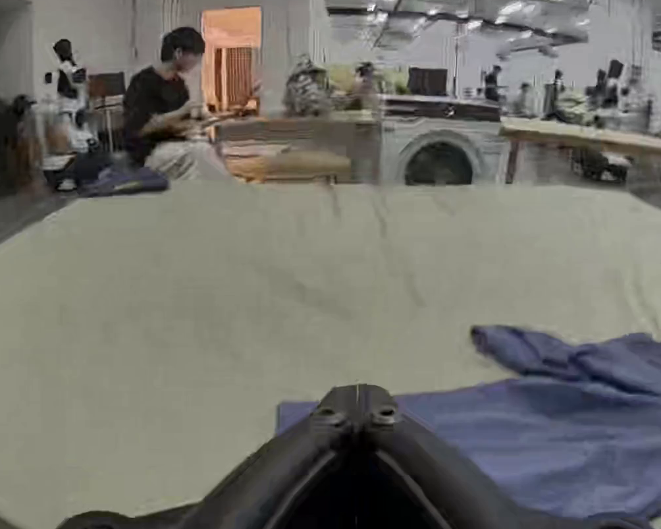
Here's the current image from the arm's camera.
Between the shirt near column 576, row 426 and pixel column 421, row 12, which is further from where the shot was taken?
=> Pixel column 421, row 12
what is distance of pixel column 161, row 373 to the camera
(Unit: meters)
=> Around 0.423m
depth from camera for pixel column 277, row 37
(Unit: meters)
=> Around 5.577m
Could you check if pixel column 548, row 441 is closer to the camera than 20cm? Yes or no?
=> No
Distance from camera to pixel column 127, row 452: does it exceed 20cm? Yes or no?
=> Yes
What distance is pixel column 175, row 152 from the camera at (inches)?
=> Around 66.7in
